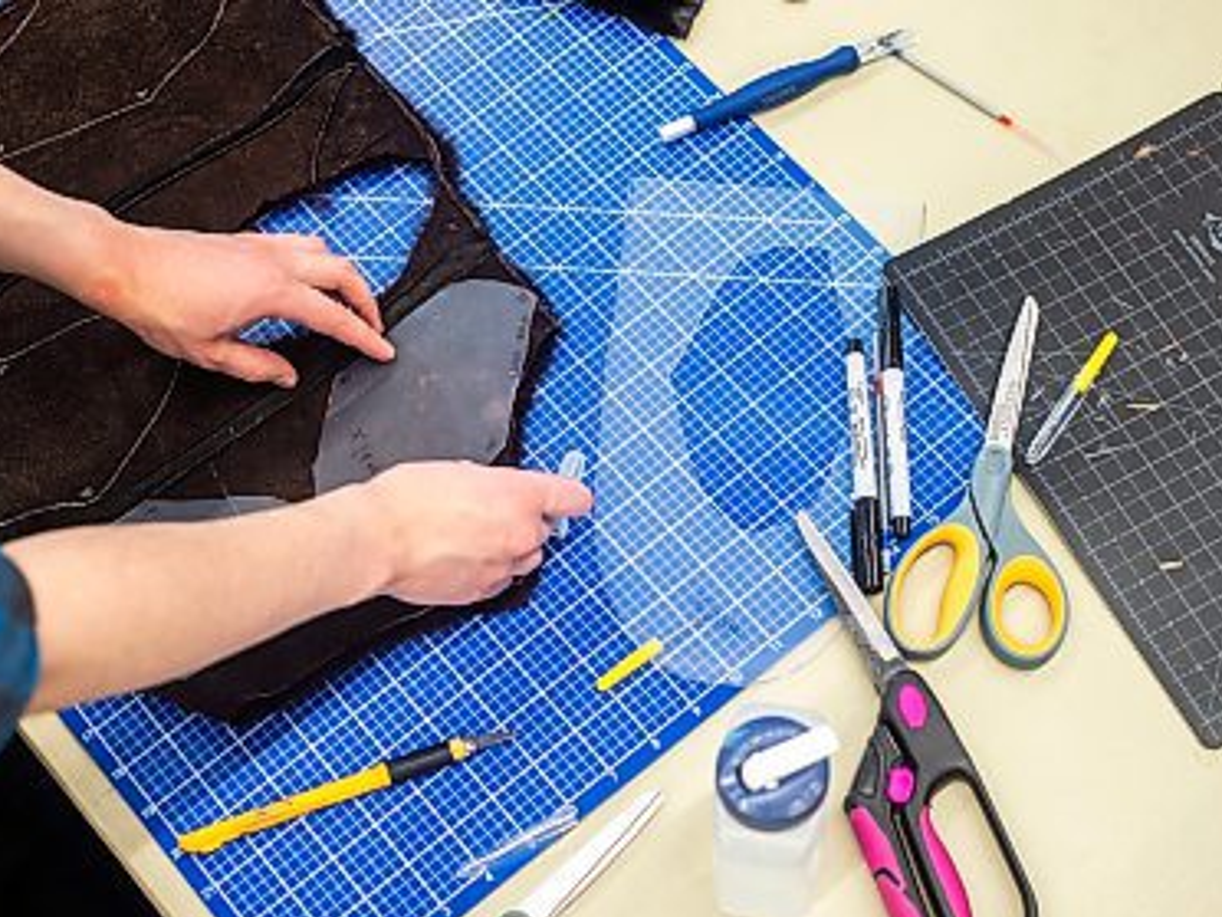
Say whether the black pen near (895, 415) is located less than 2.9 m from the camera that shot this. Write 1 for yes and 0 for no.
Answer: 1
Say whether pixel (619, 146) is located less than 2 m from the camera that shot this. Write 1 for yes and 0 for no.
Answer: 1
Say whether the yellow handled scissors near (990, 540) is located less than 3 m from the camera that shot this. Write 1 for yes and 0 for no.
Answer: 1
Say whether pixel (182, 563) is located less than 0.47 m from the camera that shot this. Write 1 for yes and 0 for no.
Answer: 0
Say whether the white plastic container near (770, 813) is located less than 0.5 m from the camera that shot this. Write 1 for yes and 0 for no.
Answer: 0
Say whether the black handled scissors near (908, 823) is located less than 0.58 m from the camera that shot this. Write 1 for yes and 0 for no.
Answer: 0
